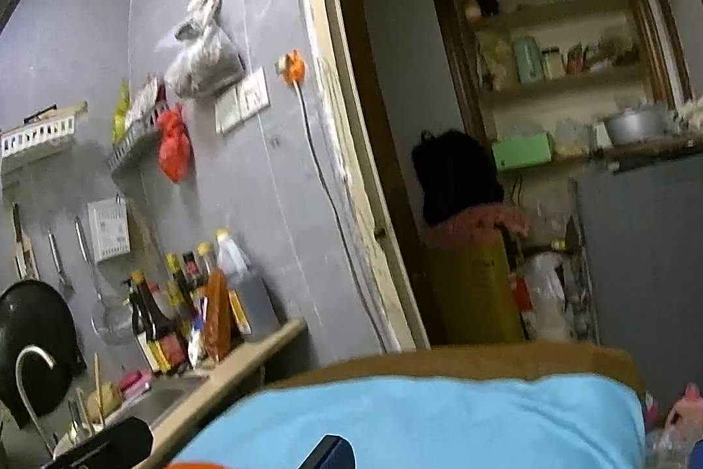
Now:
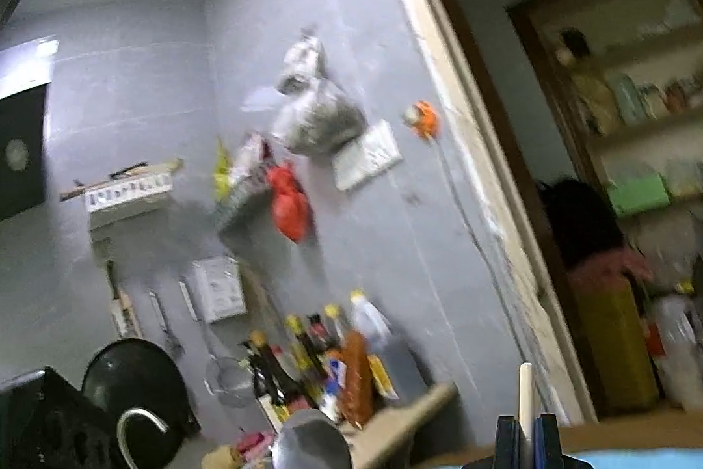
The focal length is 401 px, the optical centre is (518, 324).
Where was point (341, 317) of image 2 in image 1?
[211, 255]
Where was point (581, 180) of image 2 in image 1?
[467, 134]
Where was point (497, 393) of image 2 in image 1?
[339, 328]
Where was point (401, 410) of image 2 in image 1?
[253, 344]
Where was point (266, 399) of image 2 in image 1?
[142, 336]
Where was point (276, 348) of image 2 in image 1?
[153, 287]
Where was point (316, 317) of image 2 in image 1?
[189, 255]
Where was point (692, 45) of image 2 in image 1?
[605, 13]
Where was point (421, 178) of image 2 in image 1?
[284, 123]
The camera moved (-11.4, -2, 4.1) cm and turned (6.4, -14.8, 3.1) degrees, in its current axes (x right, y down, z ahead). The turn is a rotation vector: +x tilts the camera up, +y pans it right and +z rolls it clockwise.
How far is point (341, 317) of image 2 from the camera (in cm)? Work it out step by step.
Same point in image 1: (211, 255)
Lens distortion: too large to triangulate
Depth ≈ 89.1 cm
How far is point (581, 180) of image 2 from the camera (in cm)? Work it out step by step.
Same point in image 1: (467, 134)
Lens distortion: too large to triangulate
Depth ≈ 174.7 cm
